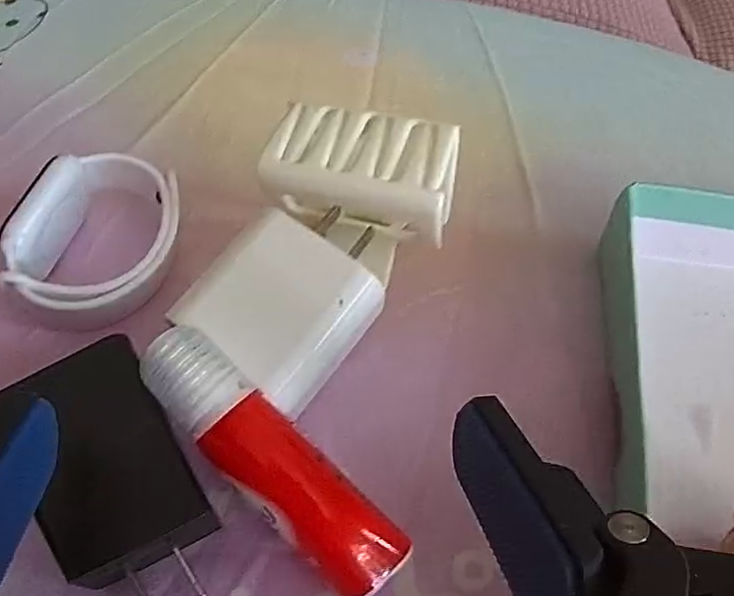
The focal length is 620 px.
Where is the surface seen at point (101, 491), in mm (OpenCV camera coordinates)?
(-56, 44, 122)

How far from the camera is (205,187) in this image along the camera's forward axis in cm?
20.0

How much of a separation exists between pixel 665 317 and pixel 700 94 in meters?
0.147

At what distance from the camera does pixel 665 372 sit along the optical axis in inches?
6.73

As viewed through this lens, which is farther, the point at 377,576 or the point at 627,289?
the point at 627,289

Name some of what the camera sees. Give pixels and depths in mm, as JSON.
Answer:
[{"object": "white charger", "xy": [289, 309], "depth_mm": 150}, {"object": "black charger", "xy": [119, 459], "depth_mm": 126}, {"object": "red tube", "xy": [299, 479], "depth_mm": 126}, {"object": "white smartwatch", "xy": [89, 238], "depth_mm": 186}, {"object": "cream clip", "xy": [364, 158], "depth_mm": 157}]

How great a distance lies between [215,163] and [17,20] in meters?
0.162

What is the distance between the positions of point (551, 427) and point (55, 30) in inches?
10.72

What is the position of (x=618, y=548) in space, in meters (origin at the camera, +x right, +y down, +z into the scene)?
(0.036, 0.035, 0.077)

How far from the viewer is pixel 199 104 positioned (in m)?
0.223

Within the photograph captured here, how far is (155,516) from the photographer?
0.122 metres

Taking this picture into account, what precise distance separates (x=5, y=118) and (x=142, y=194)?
0.278 feet

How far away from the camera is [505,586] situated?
5.50 inches

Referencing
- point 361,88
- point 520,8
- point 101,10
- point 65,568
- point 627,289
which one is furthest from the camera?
point 520,8

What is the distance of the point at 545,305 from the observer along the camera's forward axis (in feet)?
0.609

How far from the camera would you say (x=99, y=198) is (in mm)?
194

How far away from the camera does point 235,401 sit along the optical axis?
12.9cm

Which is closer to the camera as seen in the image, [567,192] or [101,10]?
[567,192]
